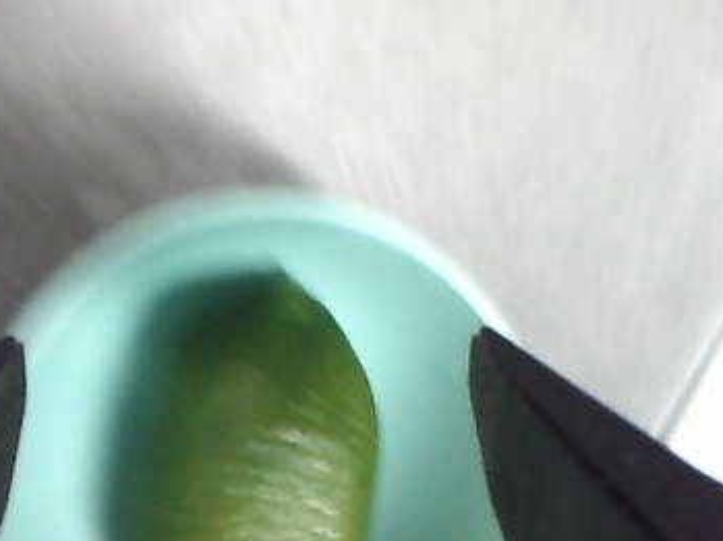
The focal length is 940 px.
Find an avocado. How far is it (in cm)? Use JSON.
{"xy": [257, 483], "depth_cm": 18.5}
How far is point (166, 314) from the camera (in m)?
0.22
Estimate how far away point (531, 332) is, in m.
0.26
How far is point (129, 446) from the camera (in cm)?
21.0
